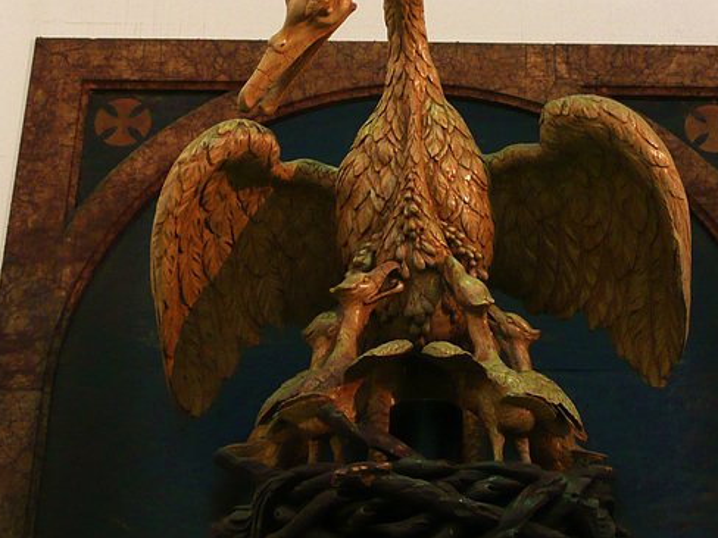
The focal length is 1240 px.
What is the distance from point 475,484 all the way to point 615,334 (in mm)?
942

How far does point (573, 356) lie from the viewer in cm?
340

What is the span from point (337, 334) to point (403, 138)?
486mm

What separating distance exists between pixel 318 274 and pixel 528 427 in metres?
0.88

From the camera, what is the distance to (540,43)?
374 centimetres

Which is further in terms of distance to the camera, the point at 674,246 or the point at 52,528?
the point at 52,528

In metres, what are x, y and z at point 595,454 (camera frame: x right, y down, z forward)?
(0.49, 0.39, 2.56)

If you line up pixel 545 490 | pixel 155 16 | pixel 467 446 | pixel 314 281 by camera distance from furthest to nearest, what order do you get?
pixel 155 16, pixel 314 281, pixel 467 446, pixel 545 490

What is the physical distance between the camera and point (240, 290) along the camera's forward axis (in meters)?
3.12

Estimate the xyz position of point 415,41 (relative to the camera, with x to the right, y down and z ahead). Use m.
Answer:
(0.13, -0.53, 2.90)

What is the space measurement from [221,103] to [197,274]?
0.92 metres

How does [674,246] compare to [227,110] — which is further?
[227,110]

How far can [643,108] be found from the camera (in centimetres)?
368

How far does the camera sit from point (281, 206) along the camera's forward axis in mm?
3091

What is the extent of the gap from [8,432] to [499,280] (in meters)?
1.36

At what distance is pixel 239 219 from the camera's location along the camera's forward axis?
3026 millimetres

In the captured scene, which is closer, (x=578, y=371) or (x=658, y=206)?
(x=658, y=206)

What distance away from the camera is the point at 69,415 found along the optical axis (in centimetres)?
338

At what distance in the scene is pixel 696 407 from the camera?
10.9 ft

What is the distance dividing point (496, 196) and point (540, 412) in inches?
30.1

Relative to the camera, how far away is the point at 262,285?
3159 millimetres

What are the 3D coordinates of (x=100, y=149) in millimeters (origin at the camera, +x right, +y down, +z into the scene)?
(-763, -355, 3686)

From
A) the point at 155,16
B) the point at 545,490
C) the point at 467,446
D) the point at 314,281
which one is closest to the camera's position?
the point at 545,490
